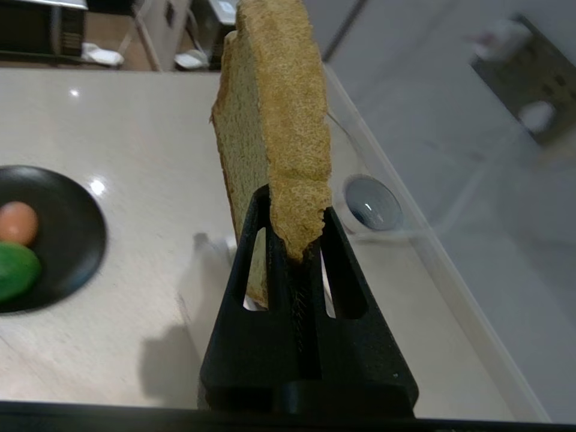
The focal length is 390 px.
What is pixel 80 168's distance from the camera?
0.54 m

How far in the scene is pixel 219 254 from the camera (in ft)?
1.28

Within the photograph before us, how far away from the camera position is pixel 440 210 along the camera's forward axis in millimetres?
746

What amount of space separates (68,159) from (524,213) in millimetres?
695

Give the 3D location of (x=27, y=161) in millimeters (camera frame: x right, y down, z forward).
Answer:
(-365, -76, 509)

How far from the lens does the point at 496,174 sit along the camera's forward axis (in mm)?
654

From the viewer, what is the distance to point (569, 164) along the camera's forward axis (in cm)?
57.4

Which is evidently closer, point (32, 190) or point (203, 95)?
point (32, 190)

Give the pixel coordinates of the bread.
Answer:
[279, 120]

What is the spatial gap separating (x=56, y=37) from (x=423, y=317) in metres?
1.77

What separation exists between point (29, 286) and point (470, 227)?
0.68 meters

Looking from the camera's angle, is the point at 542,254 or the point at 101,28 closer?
the point at 542,254

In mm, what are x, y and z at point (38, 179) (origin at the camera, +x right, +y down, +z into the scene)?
(-335, -49, 488)

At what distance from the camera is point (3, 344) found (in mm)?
392

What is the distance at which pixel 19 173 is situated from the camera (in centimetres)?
48.1

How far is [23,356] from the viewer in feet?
1.30

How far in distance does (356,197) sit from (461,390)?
0.36 meters
